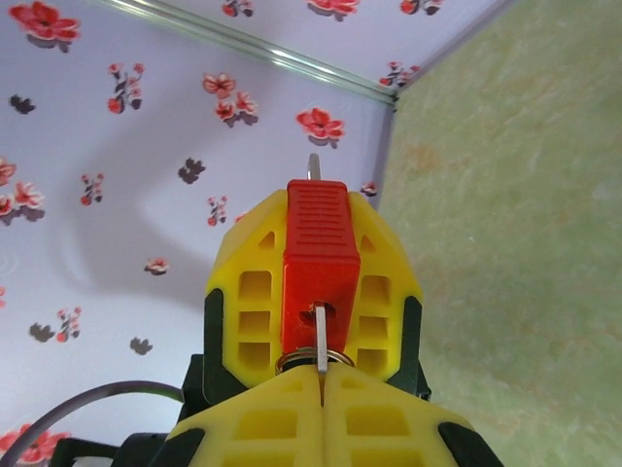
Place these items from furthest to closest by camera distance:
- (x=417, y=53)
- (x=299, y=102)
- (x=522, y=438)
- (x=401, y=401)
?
(x=299, y=102) → (x=417, y=53) → (x=522, y=438) → (x=401, y=401)

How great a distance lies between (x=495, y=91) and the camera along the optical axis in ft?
1.752

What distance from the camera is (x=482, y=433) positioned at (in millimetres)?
419

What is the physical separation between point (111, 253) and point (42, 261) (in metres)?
0.122

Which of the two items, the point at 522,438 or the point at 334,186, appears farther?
the point at 522,438

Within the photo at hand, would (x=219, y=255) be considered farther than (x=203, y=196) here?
No

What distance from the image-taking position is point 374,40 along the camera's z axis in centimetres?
74.5

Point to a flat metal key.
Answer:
(320,344)

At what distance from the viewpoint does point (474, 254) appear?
499 millimetres

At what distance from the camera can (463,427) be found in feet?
0.201

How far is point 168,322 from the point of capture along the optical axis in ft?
2.567

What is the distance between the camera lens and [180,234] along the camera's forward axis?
79.3 centimetres

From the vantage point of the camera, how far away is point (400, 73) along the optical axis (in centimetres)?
83.5

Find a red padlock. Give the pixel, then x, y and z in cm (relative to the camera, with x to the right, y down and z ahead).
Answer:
(316, 253), at (0.1, 0.5, 9.7)

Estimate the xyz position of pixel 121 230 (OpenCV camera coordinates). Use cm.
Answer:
(-38.8, -0.8, 76.1)

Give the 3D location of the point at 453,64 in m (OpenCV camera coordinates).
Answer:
(0.244, -0.296, 0.656)

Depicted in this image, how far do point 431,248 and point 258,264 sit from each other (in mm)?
519

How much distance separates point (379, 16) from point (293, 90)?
26.2 cm

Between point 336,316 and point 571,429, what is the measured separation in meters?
0.348
